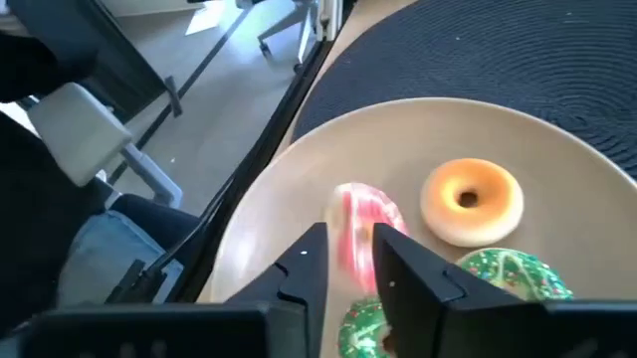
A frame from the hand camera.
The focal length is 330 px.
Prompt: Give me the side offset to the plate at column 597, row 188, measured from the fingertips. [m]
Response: 0.107 m to the right

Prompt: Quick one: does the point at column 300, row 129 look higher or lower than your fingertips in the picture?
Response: higher

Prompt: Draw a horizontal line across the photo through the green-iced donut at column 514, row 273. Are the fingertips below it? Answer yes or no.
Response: no

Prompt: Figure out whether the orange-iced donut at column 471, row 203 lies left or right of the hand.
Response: right

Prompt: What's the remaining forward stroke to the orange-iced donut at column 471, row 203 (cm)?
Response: approx. 4.6 cm

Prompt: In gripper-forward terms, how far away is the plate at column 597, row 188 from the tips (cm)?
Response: approx. 3.2 cm

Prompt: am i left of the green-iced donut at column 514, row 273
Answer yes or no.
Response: yes

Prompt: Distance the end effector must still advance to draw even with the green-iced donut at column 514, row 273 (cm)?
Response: approx. 1.3 cm

